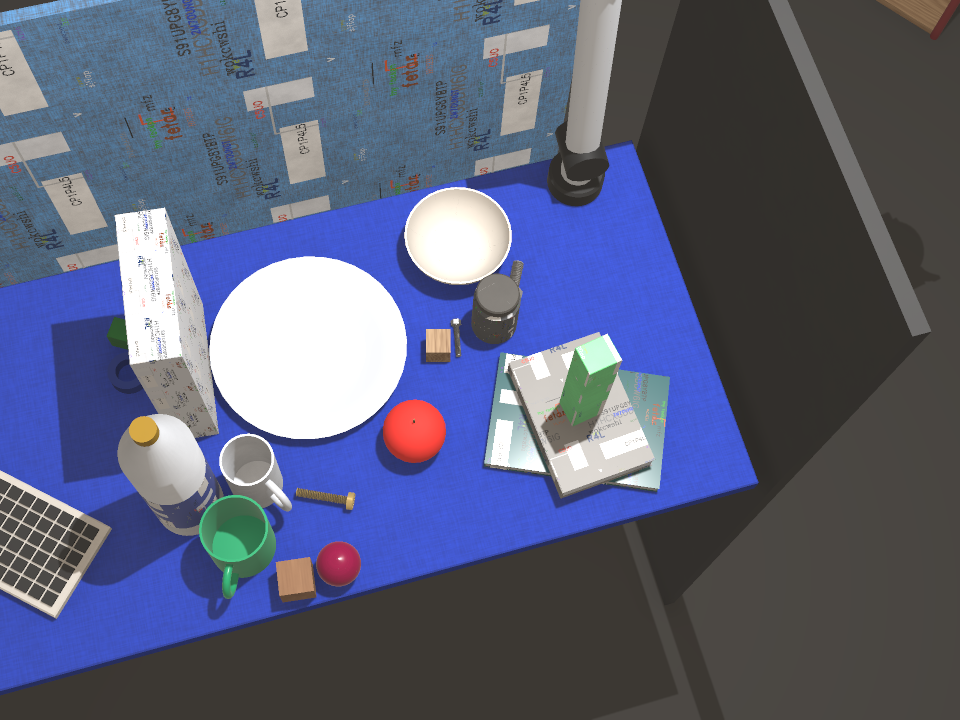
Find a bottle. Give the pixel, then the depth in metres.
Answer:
[168,471], 1.485 metres

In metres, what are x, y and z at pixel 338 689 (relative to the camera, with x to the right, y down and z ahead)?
(-0.267, 0.621, 2.494)

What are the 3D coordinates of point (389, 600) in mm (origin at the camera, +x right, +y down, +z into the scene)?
(-175, 465, 2558)

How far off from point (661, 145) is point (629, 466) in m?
0.475

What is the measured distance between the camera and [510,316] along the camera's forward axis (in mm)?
1743

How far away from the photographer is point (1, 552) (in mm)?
1681

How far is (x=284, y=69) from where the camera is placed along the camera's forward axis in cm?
198.2

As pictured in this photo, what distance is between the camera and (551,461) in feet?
5.650

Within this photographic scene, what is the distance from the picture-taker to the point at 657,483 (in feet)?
5.727

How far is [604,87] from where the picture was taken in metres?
1.649

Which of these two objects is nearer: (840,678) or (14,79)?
(14,79)

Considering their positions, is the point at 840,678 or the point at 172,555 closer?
the point at 172,555

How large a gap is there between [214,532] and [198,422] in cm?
14.3

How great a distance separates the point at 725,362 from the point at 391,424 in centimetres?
48.2

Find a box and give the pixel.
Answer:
(590, 379)

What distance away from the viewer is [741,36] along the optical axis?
149.7 cm

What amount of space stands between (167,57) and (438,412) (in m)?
0.649

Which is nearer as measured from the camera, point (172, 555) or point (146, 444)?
point (146, 444)

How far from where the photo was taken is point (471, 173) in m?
2.453
